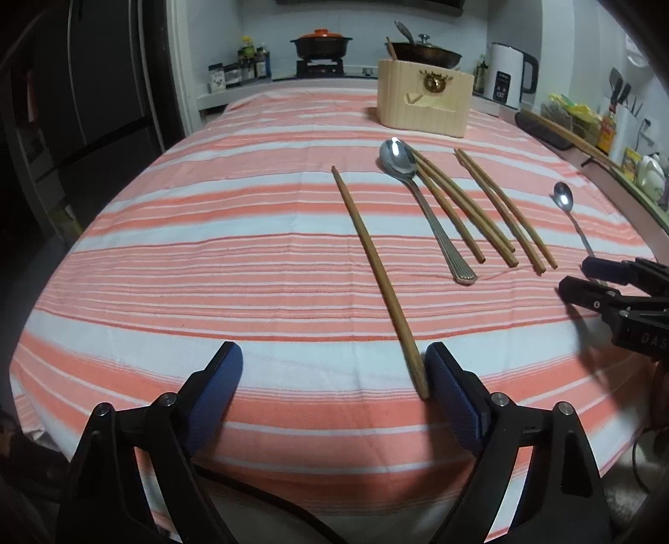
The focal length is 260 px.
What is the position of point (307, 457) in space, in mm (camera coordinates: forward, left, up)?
(83, 10, -71)

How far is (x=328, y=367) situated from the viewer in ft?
0.371

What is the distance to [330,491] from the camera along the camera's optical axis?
73 millimetres

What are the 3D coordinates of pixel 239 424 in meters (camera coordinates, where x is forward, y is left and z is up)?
(0.092, 0.040, -0.063)

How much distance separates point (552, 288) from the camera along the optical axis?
0.462 feet

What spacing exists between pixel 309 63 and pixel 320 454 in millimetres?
1139

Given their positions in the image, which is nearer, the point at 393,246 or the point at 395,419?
the point at 395,419

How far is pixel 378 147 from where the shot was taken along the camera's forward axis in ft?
1.003

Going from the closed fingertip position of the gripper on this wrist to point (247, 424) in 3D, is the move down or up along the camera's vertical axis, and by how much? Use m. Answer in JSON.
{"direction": "down", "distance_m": 0.028}

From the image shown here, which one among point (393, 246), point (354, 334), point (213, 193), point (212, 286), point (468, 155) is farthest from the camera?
point (468, 155)

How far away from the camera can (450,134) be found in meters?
0.377

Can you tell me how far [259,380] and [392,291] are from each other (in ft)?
0.278

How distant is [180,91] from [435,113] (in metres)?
0.754

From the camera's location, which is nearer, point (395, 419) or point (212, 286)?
point (395, 419)

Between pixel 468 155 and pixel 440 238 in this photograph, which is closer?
pixel 440 238

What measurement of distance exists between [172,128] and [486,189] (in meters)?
0.917

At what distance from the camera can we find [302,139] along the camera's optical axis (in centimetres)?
32.9

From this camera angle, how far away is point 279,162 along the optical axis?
10.80 inches

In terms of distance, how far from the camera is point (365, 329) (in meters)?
0.127

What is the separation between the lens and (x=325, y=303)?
138 millimetres

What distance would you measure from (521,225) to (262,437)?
0.853ft

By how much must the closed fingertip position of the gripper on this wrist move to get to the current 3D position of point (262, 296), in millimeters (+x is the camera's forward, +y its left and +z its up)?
(13, 39, 24)

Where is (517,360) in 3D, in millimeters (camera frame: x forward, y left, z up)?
(106, -99, -44)

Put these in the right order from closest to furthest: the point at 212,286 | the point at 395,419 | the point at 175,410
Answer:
the point at 175,410
the point at 395,419
the point at 212,286

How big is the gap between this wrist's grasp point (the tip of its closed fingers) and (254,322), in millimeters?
42

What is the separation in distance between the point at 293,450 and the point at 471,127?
2.035 ft

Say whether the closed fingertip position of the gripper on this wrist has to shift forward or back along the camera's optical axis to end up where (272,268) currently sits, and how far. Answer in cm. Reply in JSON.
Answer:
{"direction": "forward", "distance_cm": 2.7}
